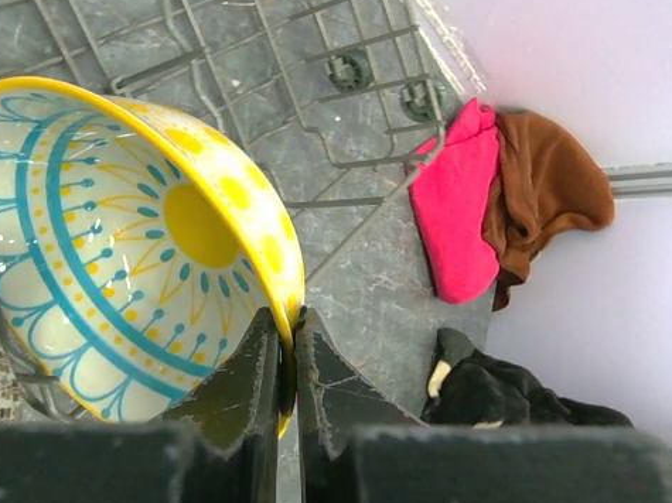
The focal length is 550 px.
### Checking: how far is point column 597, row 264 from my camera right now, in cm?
70.9

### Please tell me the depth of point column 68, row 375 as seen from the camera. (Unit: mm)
182

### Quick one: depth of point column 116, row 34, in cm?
27.8

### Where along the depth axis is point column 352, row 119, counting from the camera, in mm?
457

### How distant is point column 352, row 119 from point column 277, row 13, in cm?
10.8

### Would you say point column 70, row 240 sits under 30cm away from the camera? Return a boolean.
True

